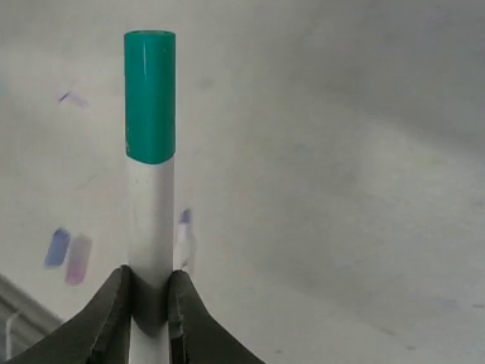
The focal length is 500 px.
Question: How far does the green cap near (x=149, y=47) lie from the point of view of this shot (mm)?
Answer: 111 mm

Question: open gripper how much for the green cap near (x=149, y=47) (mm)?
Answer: 12 mm

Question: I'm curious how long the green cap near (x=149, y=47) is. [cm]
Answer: 3.0 cm

